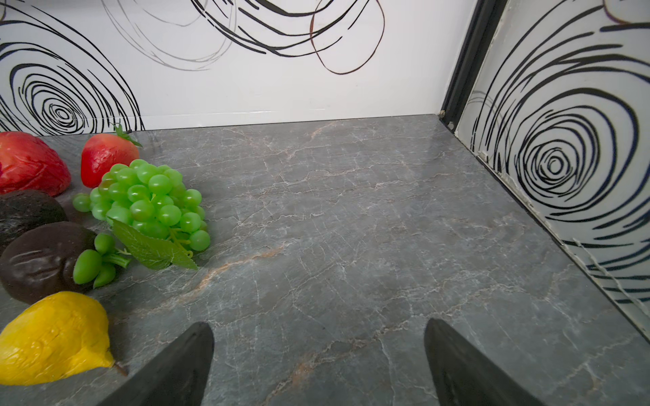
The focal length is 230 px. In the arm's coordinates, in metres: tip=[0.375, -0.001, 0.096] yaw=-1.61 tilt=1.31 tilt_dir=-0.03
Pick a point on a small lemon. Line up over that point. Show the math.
Small lemon: at (52, 337)
Where the gripper would land: (319, 386)
Error right in the image ≈ -0.161 m
Error up in the image ≈ 0.016 m
Image right, in the arm's axes = (cos(yaw), sin(yaw)) = (cos(-1.61), sin(-1.61)) = (-0.039, -0.999)
Image up, in the arm's axes = (-sin(yaw), cos(yaw)) = (0.999, -0.039)
Move = error right × image right + error up × image up = -0.161 × (-0.039, -0.999) + 0.016 × (0.999, -0.039) = (0.022, 0.160) m
Target = tip + move = (0.375, -0.001) + (0.022, 0.160) = (0.397, 0.159) m
Length of the move = √(0.022² + 0.160²) = 0.162 m
Lined up to begin with (within 0.02 m)? 0.162 ≥ 0.02, so no
